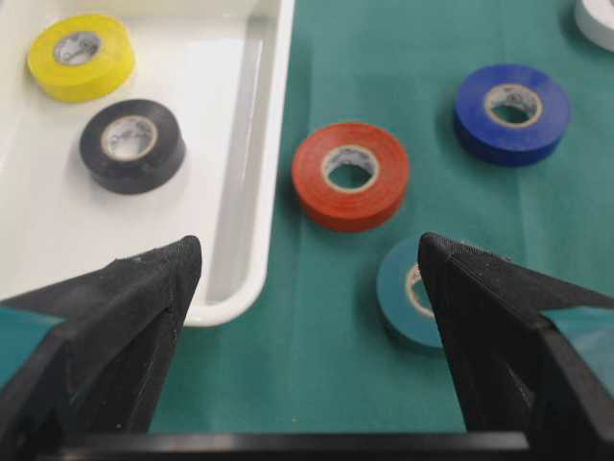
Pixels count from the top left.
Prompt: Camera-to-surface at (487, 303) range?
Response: about 11.1 centimeters

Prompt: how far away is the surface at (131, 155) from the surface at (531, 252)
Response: about 26.9 centimeters

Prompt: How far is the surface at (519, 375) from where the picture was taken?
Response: about 9.8 centimeters

